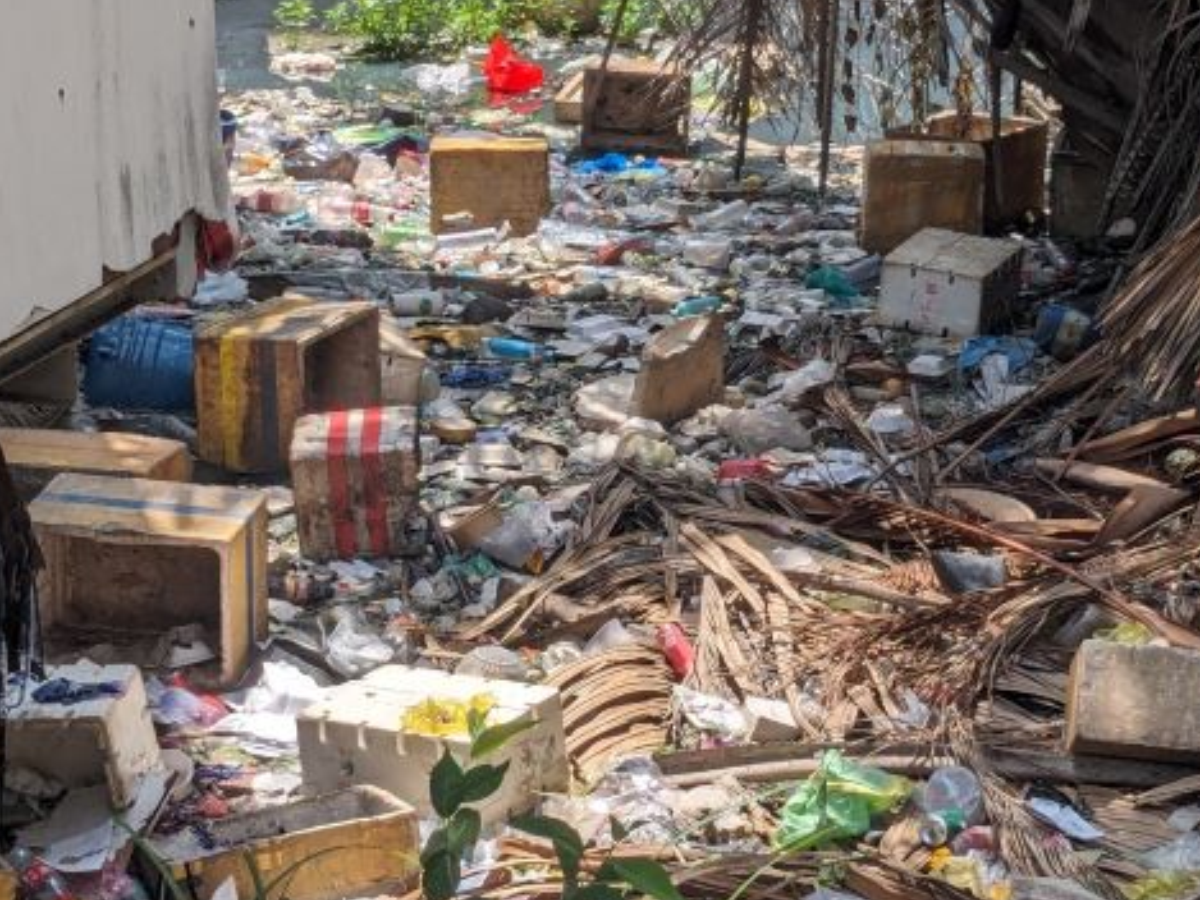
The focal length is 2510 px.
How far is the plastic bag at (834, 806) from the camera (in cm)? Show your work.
Endpoints: (784, 803), (908, 802)
Actual size: about 34.7 cm
Size in the image = sqrt((908 - 784)^2 + (803 - 802)^2) = 124 px
Distance = focal length * actual size / size in the image = 2510 * 34.7 / 124 = 702.4 cm
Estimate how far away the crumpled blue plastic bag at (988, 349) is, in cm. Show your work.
Endpoints: (957, 354), (1035, 354)
Actual size: about 34.9 cm
Size in the image = 1035 - 957 = 78 px
Distance = focal length * actual size / size in the image = 2510 * 34.9 / 78 = 1123.1 cm
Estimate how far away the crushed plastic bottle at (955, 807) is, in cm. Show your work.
Endpoints: (948, 763), (948, 841)
Actual size: about 22.0 cm
Size in the image = 841 - 763 = 78 px
Distance = focal length * actual size / size in the image = 2510 * 22.0 / 78 = 707.9 cm
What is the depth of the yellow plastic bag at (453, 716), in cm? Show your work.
Endpoints: (400, 716), (491, 716)
Actual size: about 25.3 cm
Size in the image = 491 - 400 = 91 px
Distance = focal length * actual size / size in the image = 2510 * 25.3 / 91 = 697.8 cm
